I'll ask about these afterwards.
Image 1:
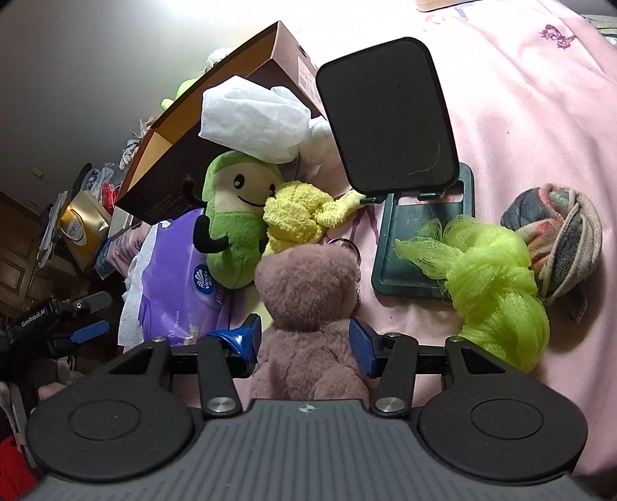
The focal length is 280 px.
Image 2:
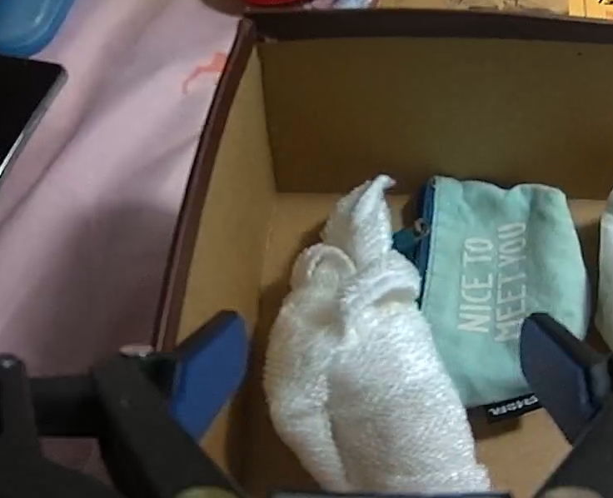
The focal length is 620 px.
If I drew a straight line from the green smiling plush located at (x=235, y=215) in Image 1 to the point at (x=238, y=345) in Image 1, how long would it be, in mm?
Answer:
158
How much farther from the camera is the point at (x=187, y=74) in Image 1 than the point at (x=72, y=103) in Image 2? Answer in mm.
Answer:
318
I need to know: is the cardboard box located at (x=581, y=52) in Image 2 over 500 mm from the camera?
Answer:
no
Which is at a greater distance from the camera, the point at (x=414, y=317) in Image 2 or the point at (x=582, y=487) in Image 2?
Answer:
point at (x=414, y=317) in Image 2
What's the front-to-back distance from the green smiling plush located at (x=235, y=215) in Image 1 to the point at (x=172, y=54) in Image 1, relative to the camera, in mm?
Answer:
381
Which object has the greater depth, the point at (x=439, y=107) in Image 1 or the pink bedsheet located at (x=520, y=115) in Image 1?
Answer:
pink bedsheet located at (x=520, y=115) in Image 1
